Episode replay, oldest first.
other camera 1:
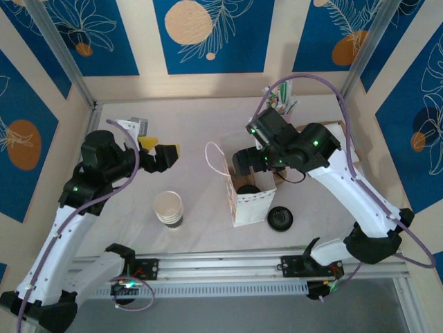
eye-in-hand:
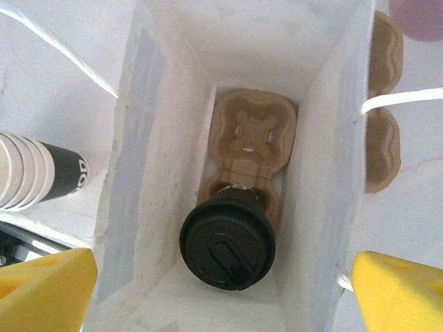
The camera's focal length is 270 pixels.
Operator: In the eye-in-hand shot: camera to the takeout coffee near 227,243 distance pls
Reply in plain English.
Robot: Its depth is about 23.5 cm.
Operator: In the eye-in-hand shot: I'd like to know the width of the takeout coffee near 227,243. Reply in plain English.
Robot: About 8.5 cm across.
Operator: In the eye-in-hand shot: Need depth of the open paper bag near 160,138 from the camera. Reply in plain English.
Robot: Maybe 20.2 cm.
